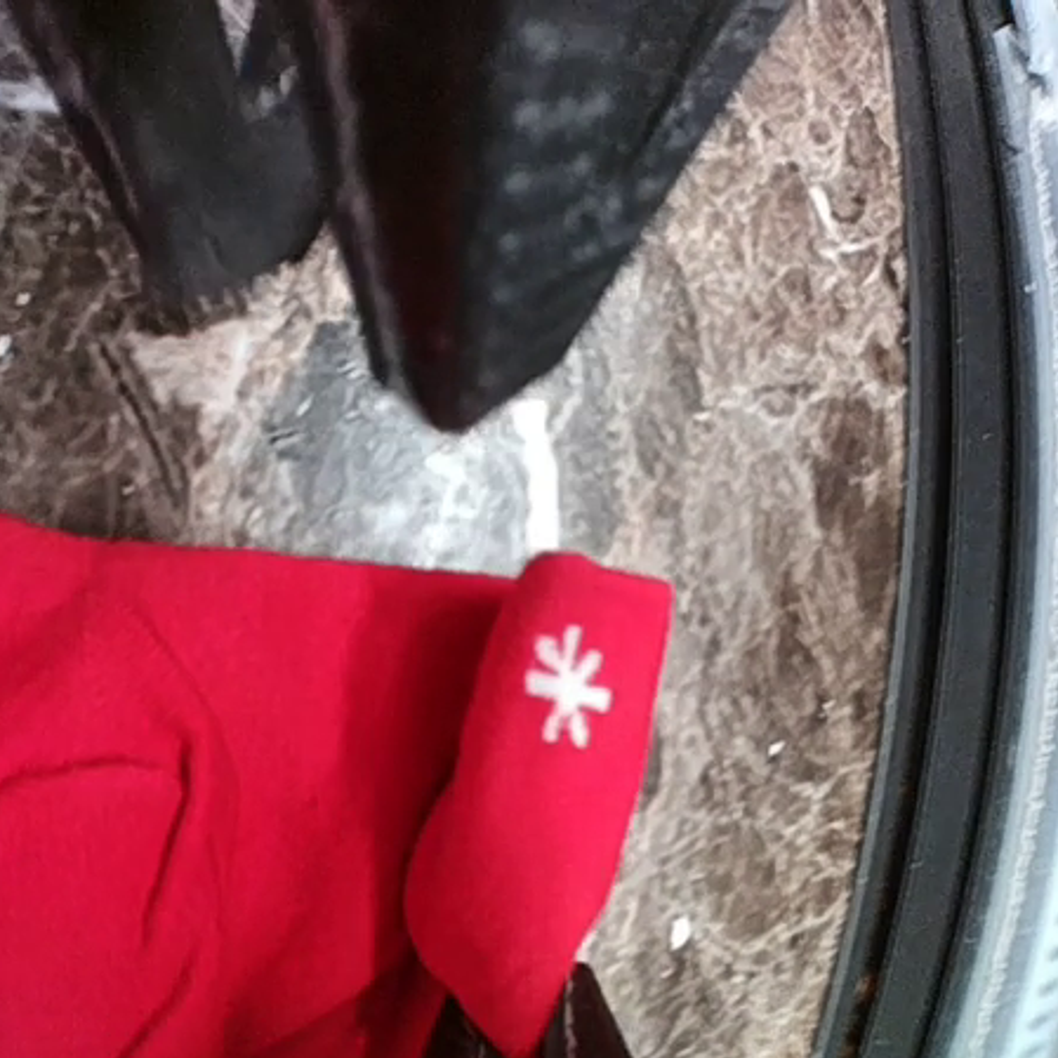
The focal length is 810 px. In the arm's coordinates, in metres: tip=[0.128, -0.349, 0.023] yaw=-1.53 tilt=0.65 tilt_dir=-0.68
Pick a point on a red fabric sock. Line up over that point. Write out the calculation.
Red fabric sock: at (156, 835)
Spot straight below the gripper: (474, 949)
Offset right in the picture ~ -0.041 m
Offset up in the picture ~ 0.024 m
Picture right, in the arm's axes = (cos(yaw), sin(yaw)) = (cos(-1.53), sin(-1.53)) = (0.041, -0.999)
Picture up, in the arm's axes = (-sin(yaw), cos(yaw)) = (0.999, 0.041)
Move = offset right * picture right + offset up * picture up = -0.041 * (0.041, -0.999) + 0.024 * (0.999, 0.041) = (0.022, 0.042) m
Target = tip + move = (0.128, -0.349) + (0.022, 0.042) = (0.150, -0.307) m
Distance to move = sqrt(0.022**2 + 0.042**2) = 0.047 m
Already lined up (within 0.02 m)? 0.047 >= 0.02, so no
